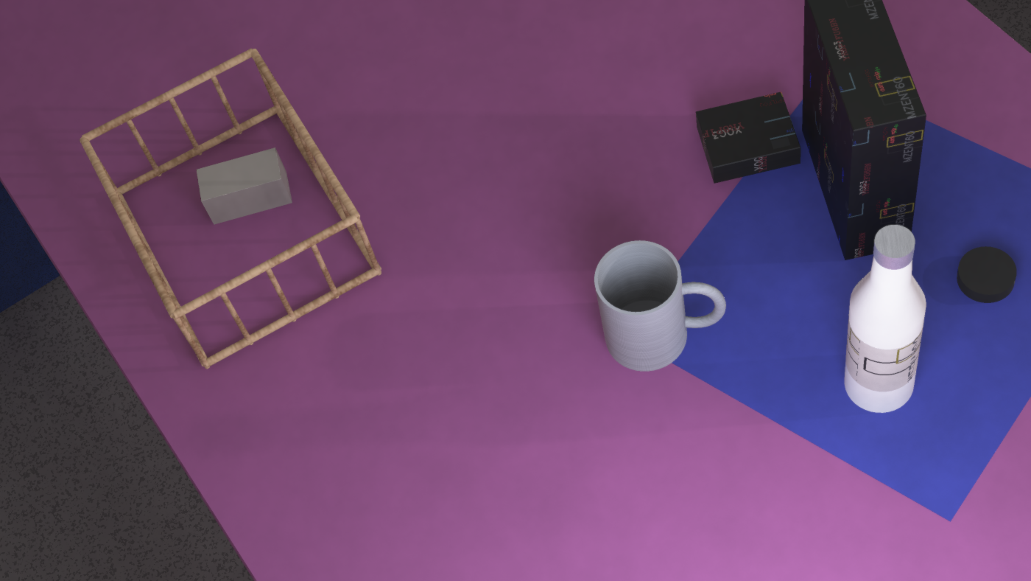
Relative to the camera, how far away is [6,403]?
2438 mm

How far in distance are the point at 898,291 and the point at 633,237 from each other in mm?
336

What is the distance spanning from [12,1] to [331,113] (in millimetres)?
427

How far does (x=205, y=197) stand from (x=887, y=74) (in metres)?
0.661

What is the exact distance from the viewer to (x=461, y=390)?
1475mm

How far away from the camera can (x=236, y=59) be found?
158.4cm

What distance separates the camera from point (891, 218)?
4.720 ft

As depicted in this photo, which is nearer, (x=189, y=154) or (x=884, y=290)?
(x=884, y=290)

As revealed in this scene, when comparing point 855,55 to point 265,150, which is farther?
point 265,150

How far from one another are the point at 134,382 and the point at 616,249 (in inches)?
18.95

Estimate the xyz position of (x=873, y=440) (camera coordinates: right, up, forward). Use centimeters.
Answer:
(30.9, -12.9, 139.2)

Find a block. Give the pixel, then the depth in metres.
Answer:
[244,186], 1.576 metres

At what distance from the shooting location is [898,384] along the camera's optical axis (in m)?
1.363

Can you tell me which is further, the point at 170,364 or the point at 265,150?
the point at 265,150

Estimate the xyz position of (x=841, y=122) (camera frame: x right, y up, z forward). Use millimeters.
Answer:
(274, 141, 1359)

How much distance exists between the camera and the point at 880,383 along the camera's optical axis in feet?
4.457

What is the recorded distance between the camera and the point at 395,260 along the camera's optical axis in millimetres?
1558

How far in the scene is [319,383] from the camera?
150.0 cm

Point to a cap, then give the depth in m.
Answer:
(986,274), 1.442 m
